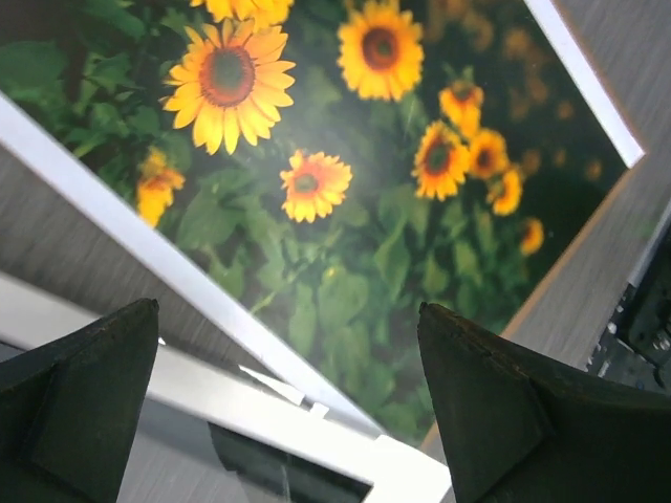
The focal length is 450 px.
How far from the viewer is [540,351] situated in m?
0.346

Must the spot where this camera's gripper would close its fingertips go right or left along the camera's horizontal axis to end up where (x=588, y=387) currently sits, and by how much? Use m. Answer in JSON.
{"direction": "right", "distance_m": 0.058}

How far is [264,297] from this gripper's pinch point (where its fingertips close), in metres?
0.109

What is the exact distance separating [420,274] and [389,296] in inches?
1.01

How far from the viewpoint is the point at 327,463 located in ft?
0.863

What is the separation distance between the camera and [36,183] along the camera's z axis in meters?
0.202

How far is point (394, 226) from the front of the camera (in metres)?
0.283

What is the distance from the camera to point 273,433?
0.245 m

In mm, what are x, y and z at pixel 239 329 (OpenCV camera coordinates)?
(-54, 44, 250)

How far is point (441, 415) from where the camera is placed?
12.7cm

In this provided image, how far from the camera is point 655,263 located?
0.380 m

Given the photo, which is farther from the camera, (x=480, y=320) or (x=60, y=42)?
(x=480, y=320)

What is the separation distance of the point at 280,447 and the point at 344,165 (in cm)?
16.5

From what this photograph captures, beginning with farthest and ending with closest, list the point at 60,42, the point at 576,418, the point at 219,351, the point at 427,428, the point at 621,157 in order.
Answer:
the point at 621,157 > the point at 427,428 > the point at 219,351 > the point at 60,42 > the point at 576,418

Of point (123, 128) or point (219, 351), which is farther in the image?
point (219, 351)

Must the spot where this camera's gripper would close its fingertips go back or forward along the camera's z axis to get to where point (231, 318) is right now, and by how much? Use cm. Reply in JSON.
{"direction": "forward", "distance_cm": 9.9}

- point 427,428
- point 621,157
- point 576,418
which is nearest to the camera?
point 576,418

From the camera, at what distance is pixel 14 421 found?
0.067 m

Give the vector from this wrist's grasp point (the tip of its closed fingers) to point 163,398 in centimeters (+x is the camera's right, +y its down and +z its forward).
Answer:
(-7.0, 5.4, 6.9)

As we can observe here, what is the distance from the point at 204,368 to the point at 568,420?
0.186m

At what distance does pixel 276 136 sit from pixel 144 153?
0.070m

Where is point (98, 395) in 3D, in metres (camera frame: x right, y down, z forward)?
(-0.054, 0.033, 0.097)

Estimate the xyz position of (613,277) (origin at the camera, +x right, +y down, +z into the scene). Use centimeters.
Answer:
(21.4, 2.0, 36.9)

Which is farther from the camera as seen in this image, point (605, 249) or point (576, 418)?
point (605, 249)

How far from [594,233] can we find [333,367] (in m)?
0.225

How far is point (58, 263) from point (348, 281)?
0.158 metres

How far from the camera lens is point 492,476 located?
96 millimetres
